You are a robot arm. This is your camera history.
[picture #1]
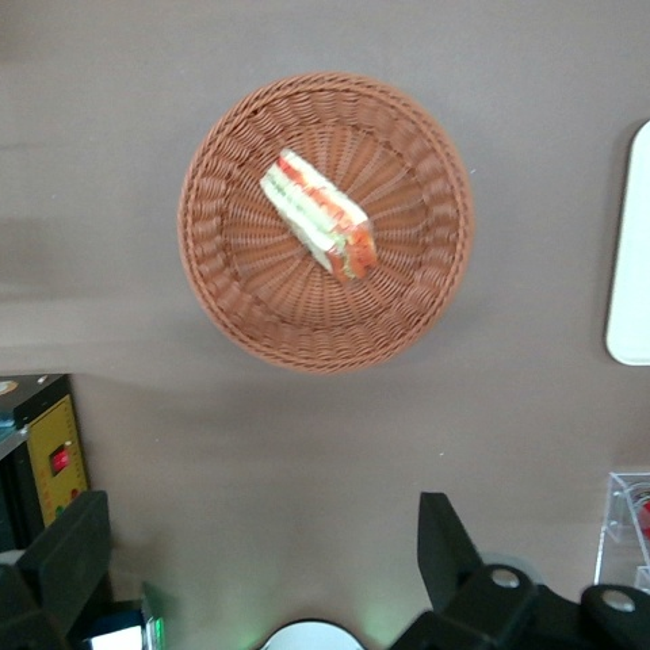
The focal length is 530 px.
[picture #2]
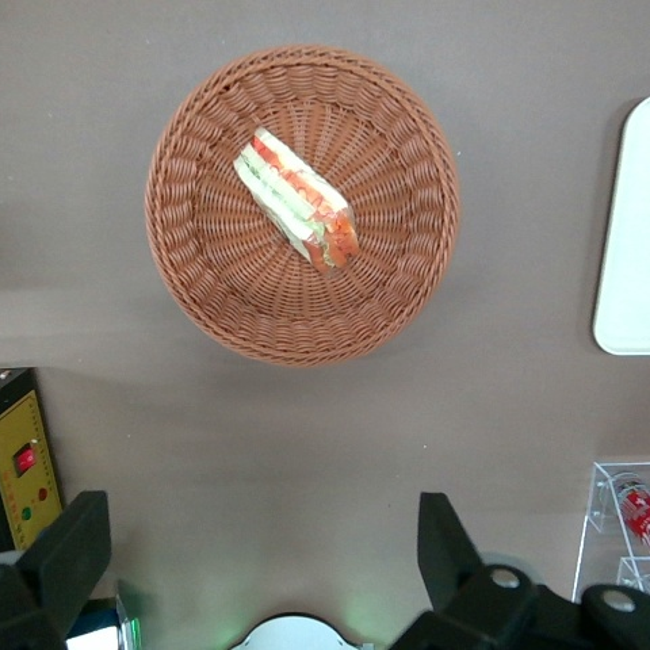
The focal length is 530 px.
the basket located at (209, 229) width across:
29.2 cm
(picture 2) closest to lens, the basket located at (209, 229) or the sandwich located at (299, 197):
the sandwich
